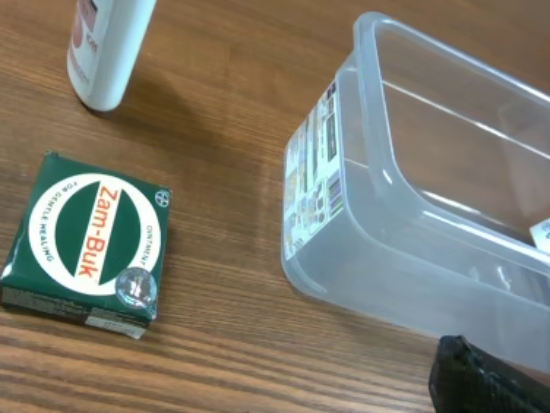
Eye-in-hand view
Say the depth of the spot at pixel (334, 337). Answer in inches. Leave out the unit. -> 10.1
closer to camera: the spot at pixel (424, 365) or the spot at pixel (322, 276)? -> spot at pixel (322, 276)
How far does the camera sit from the spot at pixel (284, 258) (inches)? Leave out the unit. -> 10.2
